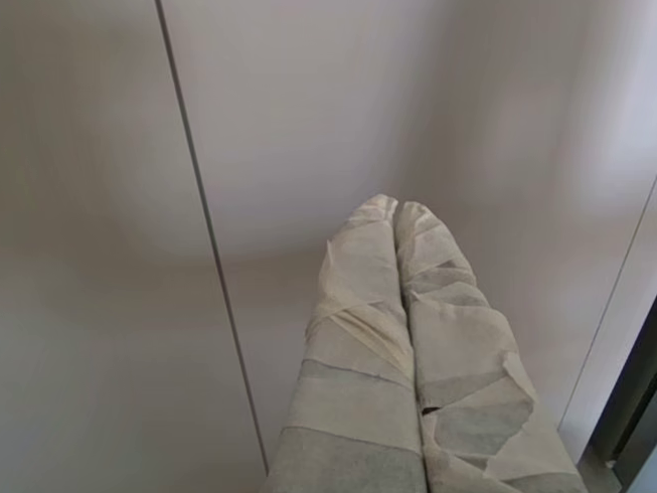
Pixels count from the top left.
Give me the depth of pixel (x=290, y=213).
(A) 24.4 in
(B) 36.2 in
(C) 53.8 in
(A) 24.4 in

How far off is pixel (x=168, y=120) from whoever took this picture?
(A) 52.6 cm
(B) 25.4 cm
(A) 52.6 cm

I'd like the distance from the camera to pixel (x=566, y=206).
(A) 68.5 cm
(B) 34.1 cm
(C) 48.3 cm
(A) 68.5 cm

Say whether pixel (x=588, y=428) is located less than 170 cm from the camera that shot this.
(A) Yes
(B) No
(A) Yes

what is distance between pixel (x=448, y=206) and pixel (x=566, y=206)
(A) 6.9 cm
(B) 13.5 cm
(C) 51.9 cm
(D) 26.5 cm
(B) 13.5 cm

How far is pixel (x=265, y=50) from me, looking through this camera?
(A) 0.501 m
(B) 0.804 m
(A) 0.501 m

